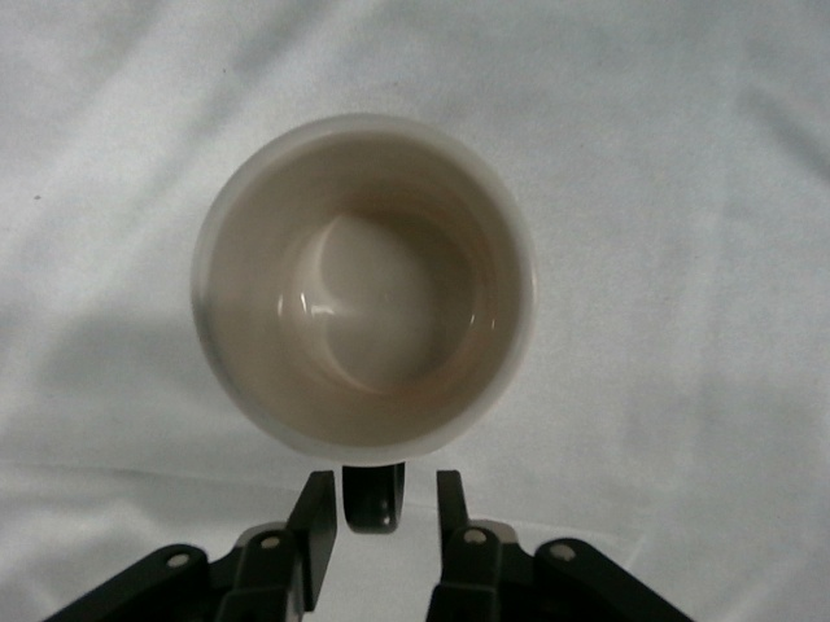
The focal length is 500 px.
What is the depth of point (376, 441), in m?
0.143
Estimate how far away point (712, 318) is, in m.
0.216
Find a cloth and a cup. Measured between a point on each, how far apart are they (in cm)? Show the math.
Cloth: pixel (655, 132), depth ≈ 21.7 cm
Cup: pixel (365, 281), depth ≈ 22.0 cm
Offset across the image ≈ 14.3 cm
Depth offset = 22.0 − 21.7 = 0.3 cm
Total distance = √(offset across the image² + depth offset²) = √(14.3² + 0.3²) = 14.3 cm
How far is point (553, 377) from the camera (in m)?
0.219
